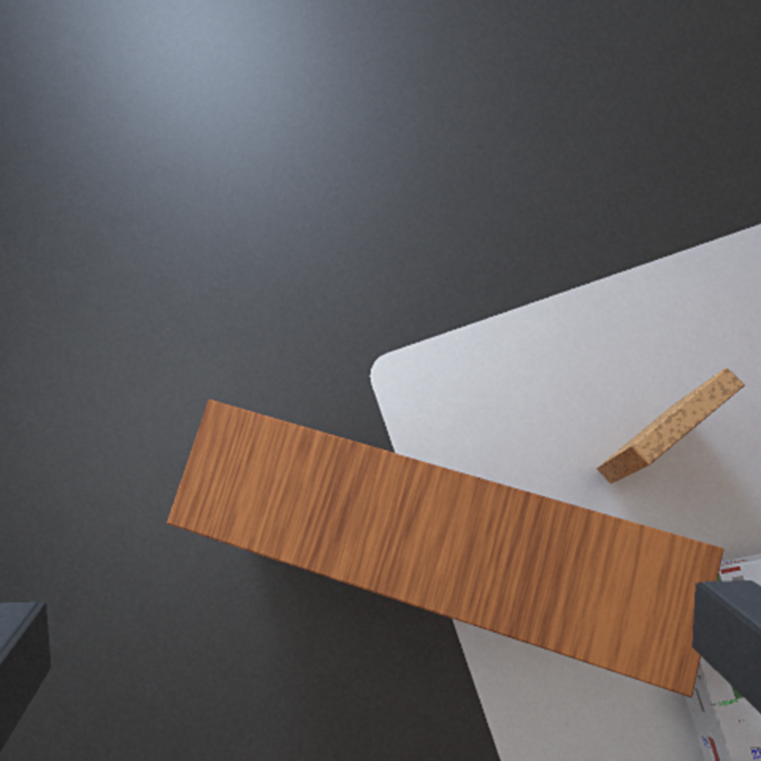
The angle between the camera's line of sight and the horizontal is 76 degrees.
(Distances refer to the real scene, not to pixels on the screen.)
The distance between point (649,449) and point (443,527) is 0.130 meters.
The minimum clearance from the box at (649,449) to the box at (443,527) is 0.038 meters.
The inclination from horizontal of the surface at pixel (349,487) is 0 degrees.
